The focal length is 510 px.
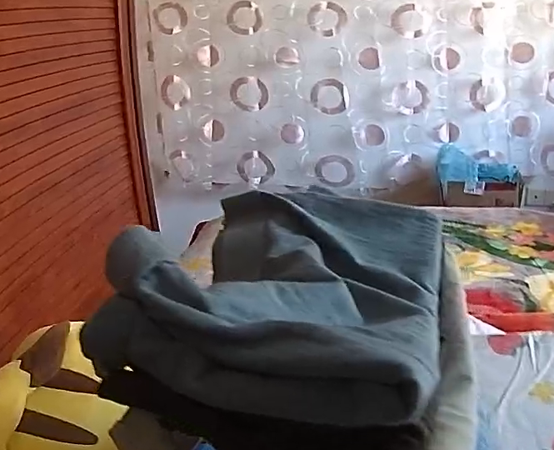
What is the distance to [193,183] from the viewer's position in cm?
213.8

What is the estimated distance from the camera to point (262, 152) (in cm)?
204.8

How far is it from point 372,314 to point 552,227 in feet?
4.000

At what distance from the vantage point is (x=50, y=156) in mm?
847

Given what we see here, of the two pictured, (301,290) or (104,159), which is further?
(104,159)

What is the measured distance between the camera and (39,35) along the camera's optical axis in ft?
2.568

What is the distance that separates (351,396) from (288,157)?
1.901 meters

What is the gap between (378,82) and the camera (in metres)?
1.888

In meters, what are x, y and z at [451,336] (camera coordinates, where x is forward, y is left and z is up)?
(0.245, -0.087, -0.055)

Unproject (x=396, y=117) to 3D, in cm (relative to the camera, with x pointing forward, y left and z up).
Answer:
(192.1, -44.0, 41.6)

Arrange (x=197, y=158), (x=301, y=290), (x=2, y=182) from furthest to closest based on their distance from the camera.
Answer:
1. (x=197, y=158)
2. (x=2, y=182)
3. (x=301, y=290)

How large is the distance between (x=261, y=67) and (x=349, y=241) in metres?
1.741

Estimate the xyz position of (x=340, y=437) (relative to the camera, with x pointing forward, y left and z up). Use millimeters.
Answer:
(166, -20, -72)

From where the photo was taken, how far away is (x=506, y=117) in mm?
1843

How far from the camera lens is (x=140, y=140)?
1189 millimetres

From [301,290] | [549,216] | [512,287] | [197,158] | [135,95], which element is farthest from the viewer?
[197,158]

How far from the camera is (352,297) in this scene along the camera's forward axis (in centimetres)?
26.3

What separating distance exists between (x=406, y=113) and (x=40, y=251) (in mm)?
1481

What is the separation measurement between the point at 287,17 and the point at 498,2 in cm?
78.0

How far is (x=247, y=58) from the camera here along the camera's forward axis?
193.6 centimetres

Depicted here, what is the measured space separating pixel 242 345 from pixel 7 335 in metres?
0.667

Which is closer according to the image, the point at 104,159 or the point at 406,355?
the point at 406,355

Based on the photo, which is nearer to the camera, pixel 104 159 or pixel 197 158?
pixel 104 159
